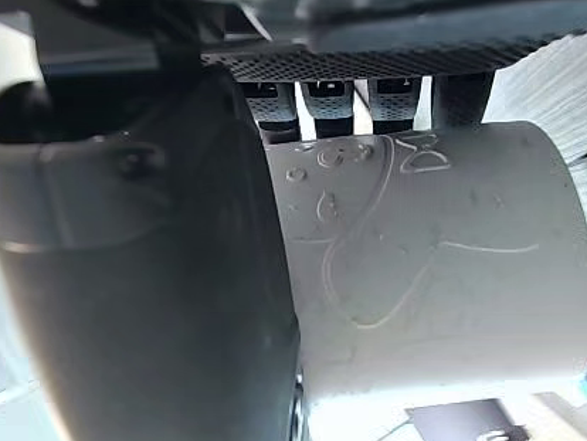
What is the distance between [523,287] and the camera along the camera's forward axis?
0.08m

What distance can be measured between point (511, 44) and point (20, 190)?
0.236ft

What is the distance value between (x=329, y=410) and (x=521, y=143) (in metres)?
0.07

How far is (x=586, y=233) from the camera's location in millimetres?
83

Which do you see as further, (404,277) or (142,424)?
(404,277)

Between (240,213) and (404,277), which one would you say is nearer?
(240,213)

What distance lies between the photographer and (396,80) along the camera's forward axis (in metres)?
0.10

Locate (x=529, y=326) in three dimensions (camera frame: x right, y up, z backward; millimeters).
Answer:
(46, -21, -80)

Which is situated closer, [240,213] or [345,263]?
[240,213]

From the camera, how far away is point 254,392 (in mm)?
63

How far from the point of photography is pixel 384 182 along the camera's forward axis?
8.9 centimetres

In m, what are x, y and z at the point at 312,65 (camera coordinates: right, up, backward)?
(0.004, 0.029, -0.081)

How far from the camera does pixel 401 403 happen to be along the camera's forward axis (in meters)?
0.09

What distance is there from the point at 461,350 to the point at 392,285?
19 mm

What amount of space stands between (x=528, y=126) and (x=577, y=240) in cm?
3.1

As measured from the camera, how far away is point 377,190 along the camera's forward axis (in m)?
0.09

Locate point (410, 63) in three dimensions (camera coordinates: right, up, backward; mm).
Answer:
(22, 30, -79)

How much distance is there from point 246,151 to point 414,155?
46 millimetres

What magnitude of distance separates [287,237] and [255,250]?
24 millimetres

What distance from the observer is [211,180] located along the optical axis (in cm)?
5.4

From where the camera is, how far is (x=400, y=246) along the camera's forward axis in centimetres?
8.4
